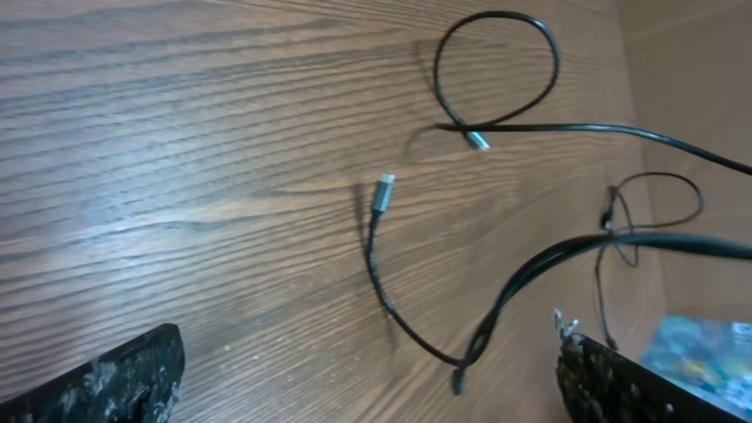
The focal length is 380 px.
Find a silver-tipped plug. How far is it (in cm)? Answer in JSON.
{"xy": [384, 186], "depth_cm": 30.6}
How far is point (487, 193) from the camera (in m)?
0.408
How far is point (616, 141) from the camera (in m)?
0.696
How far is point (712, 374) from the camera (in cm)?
80.9
